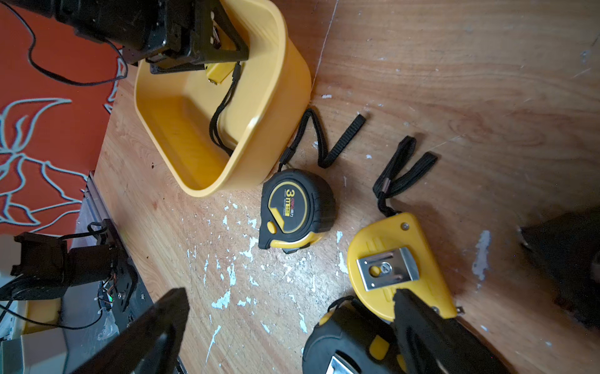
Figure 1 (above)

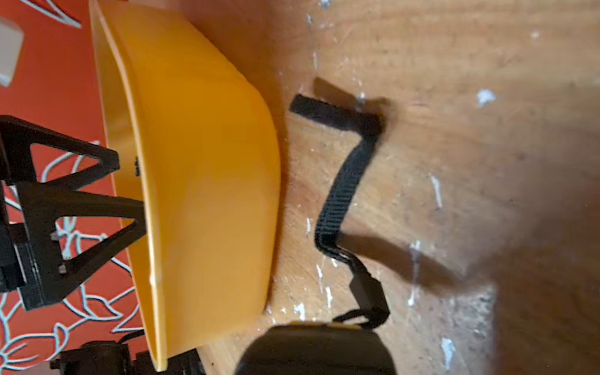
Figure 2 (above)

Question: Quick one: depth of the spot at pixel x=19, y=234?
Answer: 23.2 centimetres

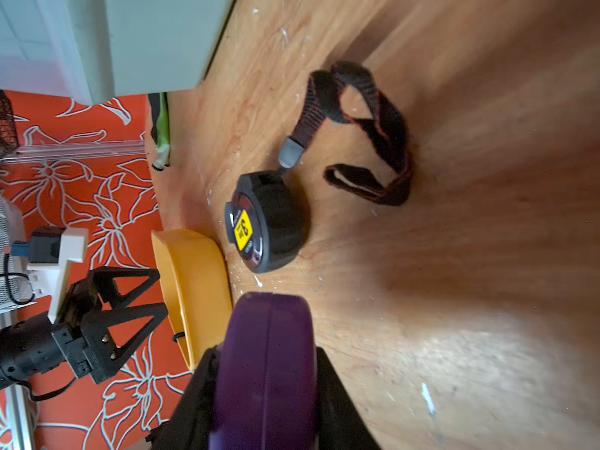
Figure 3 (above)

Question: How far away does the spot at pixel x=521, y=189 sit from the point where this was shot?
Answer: 8.3 centimetres

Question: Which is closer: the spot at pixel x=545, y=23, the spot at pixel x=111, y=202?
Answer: The spot at pixel x=545, y=23

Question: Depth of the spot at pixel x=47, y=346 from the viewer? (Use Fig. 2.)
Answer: 74.0 centimetres

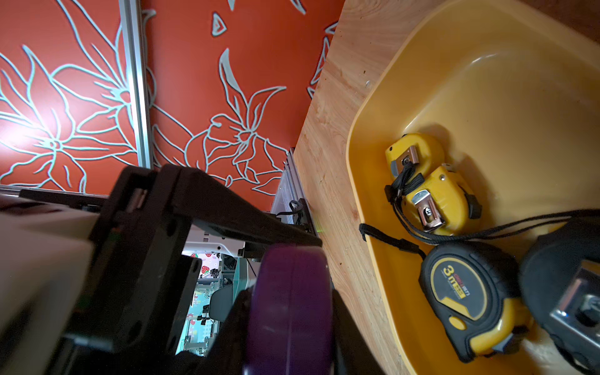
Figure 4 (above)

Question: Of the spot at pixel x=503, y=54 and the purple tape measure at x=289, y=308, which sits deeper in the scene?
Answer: The spot at pixel x=503, y=54

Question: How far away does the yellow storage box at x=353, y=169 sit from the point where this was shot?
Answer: 24.3 centimetres

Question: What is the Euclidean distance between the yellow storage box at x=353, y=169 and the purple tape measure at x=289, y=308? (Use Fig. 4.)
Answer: 19.5 centimetres

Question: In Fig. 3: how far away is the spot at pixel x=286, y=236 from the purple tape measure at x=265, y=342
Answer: 7.9 centimetres

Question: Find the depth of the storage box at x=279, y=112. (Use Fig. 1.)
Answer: 17.2 centimetres

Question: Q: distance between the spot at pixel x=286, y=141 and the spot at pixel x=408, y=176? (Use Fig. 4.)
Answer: 50.7 centimetres

